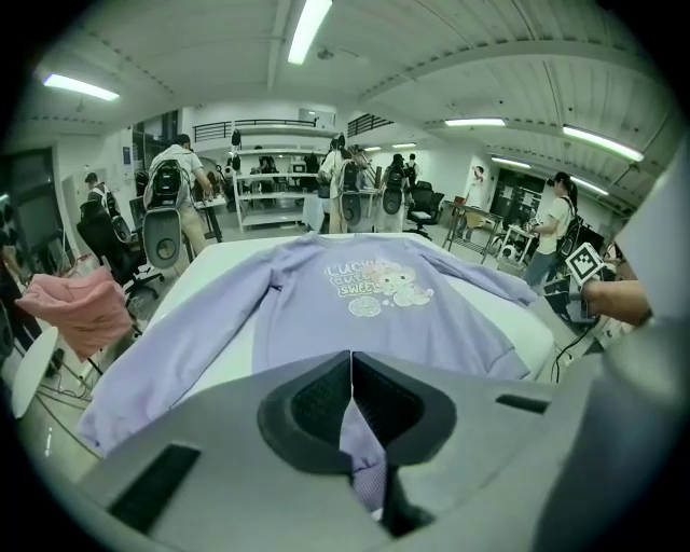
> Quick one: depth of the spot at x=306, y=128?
about 89.7 in
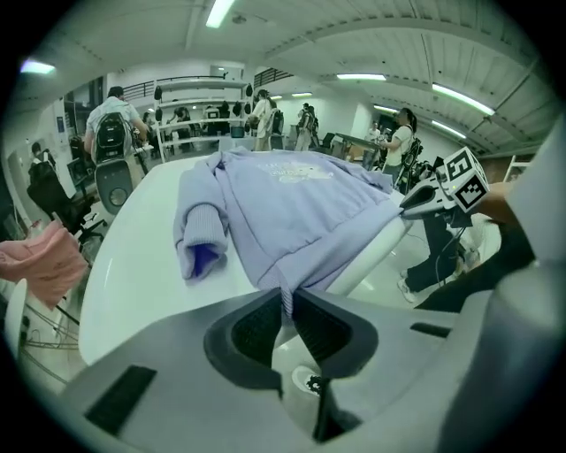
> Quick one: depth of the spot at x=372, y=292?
about 38.0 in
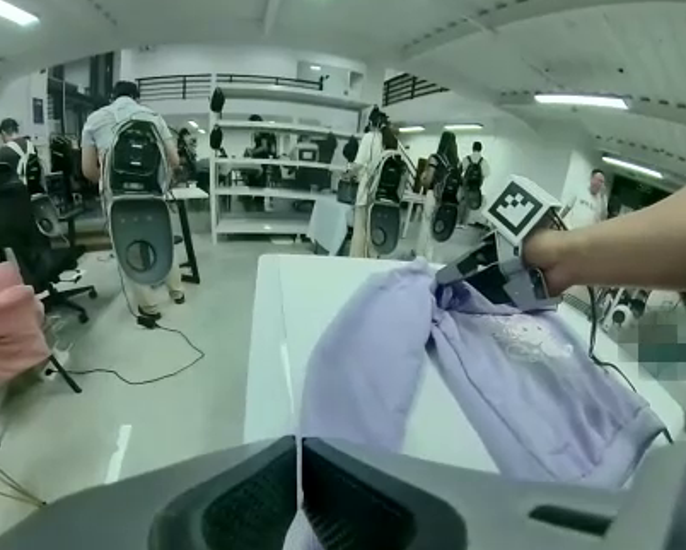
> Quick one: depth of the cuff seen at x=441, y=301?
about 16.4 in
